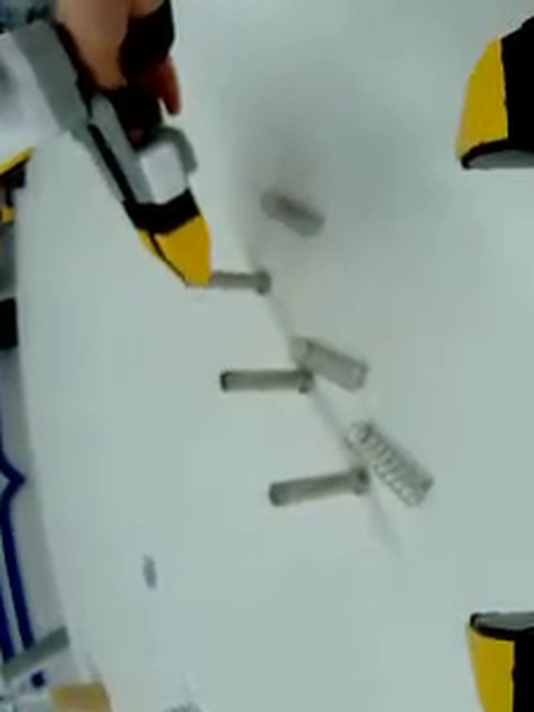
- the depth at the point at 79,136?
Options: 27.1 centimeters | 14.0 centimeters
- 27.1 centimeters
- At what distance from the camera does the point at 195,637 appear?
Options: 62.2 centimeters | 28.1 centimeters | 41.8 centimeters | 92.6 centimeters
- 41.8 centimeters
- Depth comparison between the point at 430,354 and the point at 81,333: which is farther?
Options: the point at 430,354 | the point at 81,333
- the point at 81,333
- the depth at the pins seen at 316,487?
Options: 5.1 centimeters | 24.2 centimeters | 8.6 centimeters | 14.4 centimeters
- 24.2 centimeters
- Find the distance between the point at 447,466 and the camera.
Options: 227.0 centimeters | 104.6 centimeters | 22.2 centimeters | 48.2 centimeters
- 22.2 centimeters
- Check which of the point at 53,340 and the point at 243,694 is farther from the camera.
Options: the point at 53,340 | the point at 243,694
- the point at 53,340
